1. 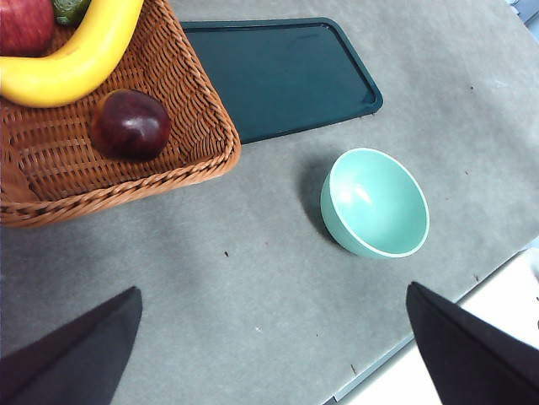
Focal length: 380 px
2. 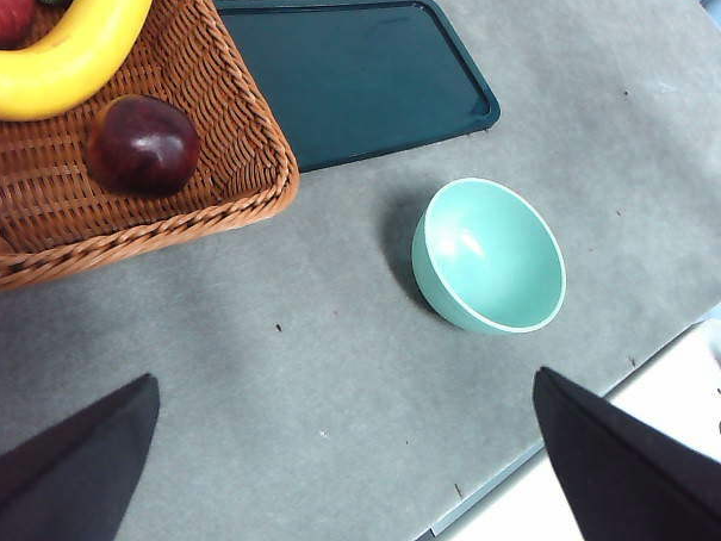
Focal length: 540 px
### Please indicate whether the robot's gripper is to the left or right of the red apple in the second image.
right

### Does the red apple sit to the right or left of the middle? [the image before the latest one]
left

